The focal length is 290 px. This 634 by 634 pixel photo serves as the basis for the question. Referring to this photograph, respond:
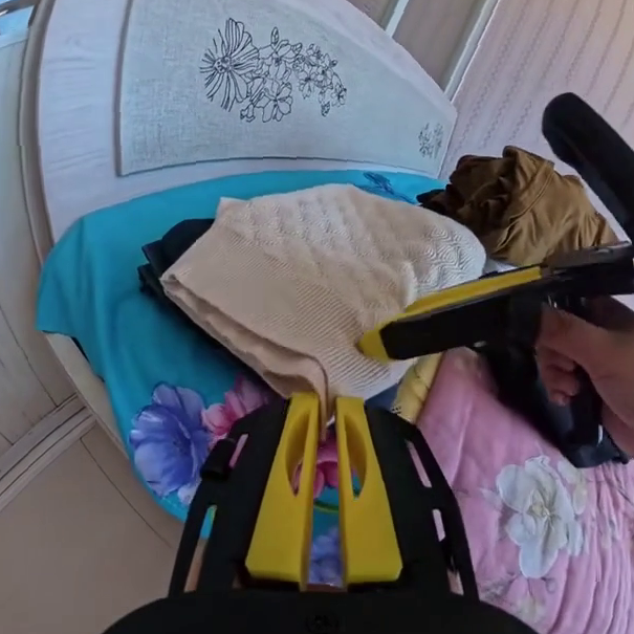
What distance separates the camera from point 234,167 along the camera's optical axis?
0.583 meters

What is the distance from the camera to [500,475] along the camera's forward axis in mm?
214

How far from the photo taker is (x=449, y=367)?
0.323m

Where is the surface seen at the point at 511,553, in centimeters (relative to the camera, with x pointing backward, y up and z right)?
(-15.9, -19.0, 16.8)

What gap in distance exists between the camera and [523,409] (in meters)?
0.277

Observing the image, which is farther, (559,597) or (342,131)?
(342,131)

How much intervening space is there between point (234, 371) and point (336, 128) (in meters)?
0.786

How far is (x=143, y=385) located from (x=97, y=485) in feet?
2.164

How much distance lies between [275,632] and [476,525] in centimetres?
22.8

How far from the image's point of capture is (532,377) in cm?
26.8

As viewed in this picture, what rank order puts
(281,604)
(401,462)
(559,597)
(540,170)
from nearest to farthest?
(281,604) < (401,462) < (559,597) < (540,170)

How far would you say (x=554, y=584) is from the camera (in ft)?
0.447

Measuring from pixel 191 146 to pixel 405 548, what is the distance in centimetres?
61.0

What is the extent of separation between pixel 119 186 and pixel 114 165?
0.037m

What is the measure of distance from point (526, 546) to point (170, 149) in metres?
0.712

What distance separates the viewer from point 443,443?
0.231 m

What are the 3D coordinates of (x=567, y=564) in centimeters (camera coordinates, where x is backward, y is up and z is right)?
(-14.9, -22.2, 25.0)

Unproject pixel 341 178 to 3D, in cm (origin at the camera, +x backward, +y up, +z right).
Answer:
(-84.1, 41.1, 6.5)

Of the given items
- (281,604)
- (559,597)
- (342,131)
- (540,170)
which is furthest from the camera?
(342,131)

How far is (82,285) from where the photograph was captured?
0.305m

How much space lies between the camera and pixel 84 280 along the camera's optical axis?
305 mm

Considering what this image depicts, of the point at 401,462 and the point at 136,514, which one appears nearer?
the point at 401,462

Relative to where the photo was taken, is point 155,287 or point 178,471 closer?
point 178,471
